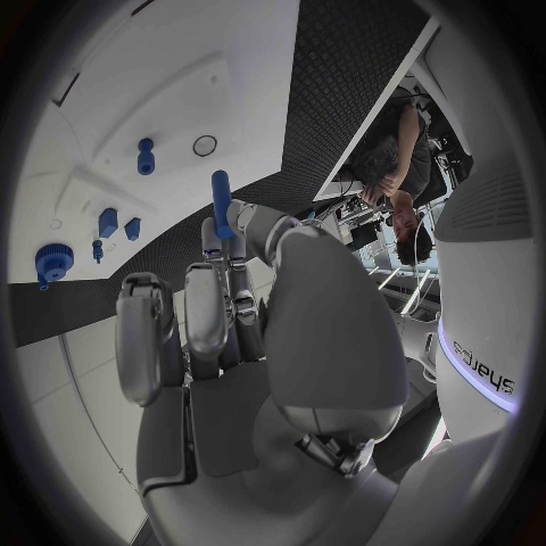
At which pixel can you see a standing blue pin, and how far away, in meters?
[146,155], 0.074 meters

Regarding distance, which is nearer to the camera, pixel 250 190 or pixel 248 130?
pixel 248 130

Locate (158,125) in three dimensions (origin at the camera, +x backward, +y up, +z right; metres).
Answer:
(-0.072, 0.084, -0.078)

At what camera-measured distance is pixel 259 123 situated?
120 mm

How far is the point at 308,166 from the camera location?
9.68 inches

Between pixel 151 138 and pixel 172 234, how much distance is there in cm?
18.8

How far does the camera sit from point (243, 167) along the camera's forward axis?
0.17 m

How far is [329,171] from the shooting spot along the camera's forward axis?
0.29 meters

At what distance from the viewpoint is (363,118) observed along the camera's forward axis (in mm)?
149

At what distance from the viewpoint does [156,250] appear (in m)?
0.26

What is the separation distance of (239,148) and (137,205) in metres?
0.12

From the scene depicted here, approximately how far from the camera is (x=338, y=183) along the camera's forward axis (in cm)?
50.0

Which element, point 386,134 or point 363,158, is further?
point 363,158

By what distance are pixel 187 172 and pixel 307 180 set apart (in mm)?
250

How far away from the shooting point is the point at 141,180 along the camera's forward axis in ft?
0.34

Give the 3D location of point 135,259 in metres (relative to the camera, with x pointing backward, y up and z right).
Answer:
(-0.234, 0.020, -0.262)

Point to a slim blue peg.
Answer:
(218,188)

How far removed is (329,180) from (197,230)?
1.068 ft

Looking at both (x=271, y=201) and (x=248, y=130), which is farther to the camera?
(x=271, y=201)
